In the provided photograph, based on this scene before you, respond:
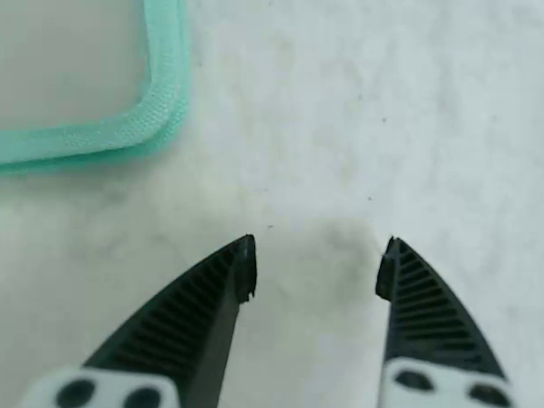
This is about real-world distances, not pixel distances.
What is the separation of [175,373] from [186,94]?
11.5 cm

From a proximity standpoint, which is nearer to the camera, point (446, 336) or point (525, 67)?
point (446, 336)

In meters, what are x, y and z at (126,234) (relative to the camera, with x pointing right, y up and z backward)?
(-0.058, -0.012, -0.165)

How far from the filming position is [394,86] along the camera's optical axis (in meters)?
0.159

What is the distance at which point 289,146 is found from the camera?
16.1 centimetres

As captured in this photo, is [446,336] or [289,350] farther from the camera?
[289,350]

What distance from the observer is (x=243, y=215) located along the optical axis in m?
0.160

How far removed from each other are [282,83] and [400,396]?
12.3 centimetres

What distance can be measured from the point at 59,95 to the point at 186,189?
68mm

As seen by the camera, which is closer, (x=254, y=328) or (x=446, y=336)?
(x=446, y=336)

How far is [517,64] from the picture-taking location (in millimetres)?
154

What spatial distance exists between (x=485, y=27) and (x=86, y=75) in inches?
6.29

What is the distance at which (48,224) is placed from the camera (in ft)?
0.553

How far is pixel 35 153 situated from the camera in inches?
6.45

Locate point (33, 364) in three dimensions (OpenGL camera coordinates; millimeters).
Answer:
(-94, -63, -163)

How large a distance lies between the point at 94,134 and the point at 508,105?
0.156 metres

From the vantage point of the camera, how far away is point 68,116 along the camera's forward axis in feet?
0.562

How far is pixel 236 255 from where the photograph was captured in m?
0.124

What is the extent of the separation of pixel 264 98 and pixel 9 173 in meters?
0.111

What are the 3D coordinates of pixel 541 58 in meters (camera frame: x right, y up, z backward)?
(0.100, 0.054, -0.153)

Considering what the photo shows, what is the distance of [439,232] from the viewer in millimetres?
152
